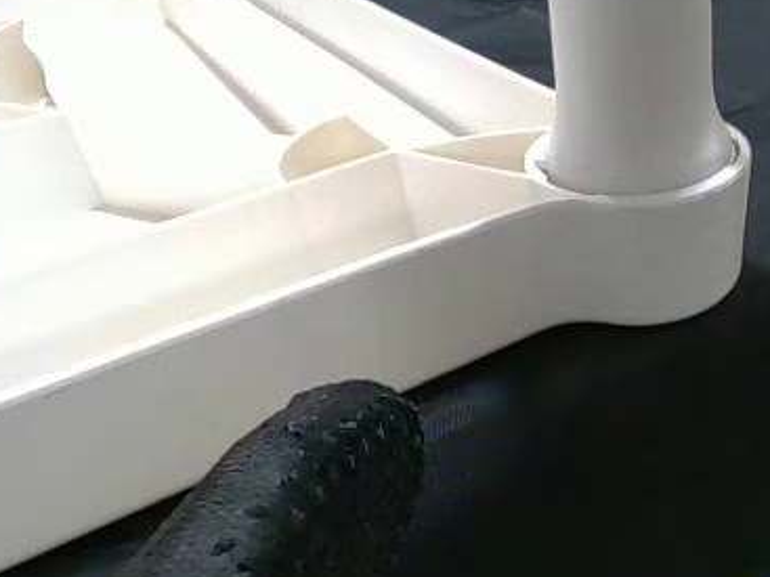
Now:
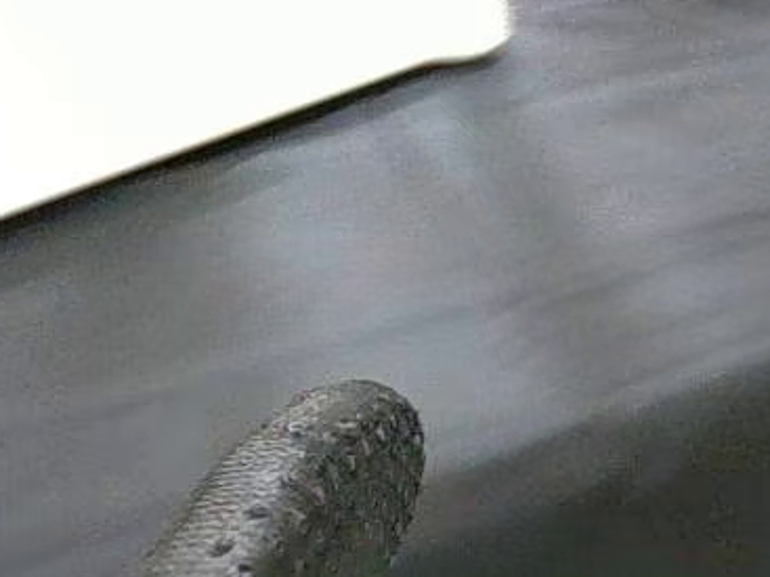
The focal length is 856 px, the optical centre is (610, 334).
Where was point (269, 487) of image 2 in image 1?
on the gripper
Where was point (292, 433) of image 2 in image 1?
on the gripper
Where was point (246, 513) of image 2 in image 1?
on the gripper
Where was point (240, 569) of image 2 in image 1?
on the gripper
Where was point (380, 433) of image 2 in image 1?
on the gripper
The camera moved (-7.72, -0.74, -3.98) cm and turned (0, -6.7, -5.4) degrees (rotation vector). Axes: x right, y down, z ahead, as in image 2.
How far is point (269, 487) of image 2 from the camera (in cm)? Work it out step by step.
Match in image 1: it moves with the camera, so can't triangulate
Estimated depth ≈ 7.2 cm
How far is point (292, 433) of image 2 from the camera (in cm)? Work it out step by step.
Match in image 1: it moves with the camera, so can't triangulate
Estimated depth ≈ 8.1 cm
